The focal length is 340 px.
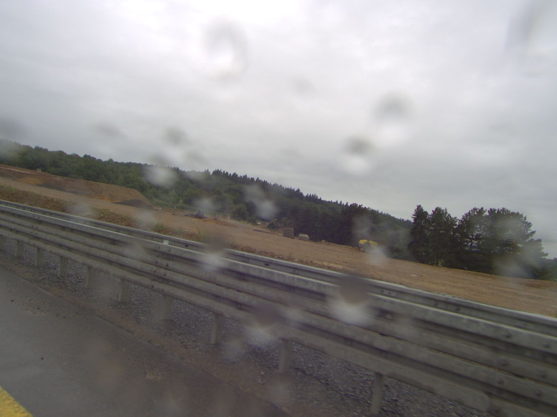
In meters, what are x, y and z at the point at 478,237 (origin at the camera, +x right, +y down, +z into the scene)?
(42.27, 5.98, 72.03)

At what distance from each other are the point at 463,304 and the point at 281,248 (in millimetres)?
8741

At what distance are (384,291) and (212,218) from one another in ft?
108

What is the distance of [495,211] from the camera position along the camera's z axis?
69.8 metres

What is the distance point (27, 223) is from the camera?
23.3ft

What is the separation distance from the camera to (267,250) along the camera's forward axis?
43.5 feet

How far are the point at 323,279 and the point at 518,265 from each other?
220 feet

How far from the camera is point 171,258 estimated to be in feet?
15.1

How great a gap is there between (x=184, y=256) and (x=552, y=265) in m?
82.8

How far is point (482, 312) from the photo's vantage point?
7920 mm

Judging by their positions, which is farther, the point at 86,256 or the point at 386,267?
the point at 386,267

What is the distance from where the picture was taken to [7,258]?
7261 millimetres

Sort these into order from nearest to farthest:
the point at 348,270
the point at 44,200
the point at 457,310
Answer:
the point at 457,310
the point at 348,270
the point at 44,200

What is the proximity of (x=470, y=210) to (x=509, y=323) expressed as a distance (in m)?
77.3

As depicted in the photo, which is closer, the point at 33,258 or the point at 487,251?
the point at 33,258

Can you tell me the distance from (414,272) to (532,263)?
59.6 metres

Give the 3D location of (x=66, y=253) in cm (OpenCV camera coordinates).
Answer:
(-373, 76, 607)

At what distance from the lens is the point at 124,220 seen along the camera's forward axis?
60.7 ft

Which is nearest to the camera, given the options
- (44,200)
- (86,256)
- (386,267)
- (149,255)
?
(149,255)

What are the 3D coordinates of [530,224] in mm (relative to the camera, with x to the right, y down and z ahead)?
(48135, 2887, 64832)

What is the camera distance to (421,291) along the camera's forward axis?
29.6 ft

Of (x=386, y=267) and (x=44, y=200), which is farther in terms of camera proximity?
(x=44, y=200)

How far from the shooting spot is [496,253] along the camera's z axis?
67.0 meters
